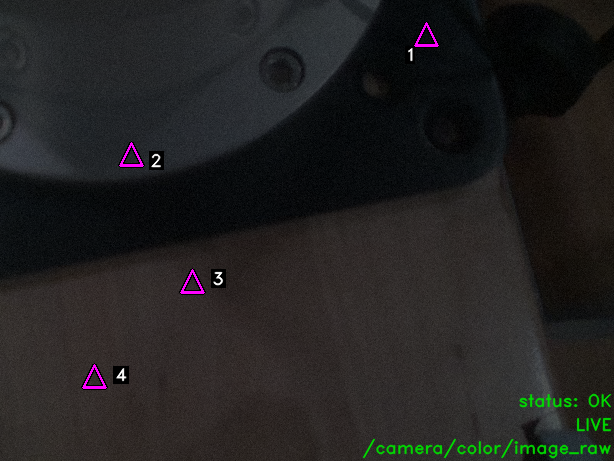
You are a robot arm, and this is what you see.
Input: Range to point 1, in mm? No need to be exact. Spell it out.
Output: One hundred ninety-five millimetres.
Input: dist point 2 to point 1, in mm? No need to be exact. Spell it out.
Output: Sixty-seven millimetres.
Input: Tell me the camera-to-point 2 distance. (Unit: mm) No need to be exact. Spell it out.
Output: One hundred seventy-one millimetres.
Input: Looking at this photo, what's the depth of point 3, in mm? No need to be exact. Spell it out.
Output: One hundred eighty-five millimetres.
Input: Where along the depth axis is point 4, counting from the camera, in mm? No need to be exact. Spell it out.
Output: One hundred eighty millimetres.
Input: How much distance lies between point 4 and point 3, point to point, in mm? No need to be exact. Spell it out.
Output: Twenty-six millimetres.
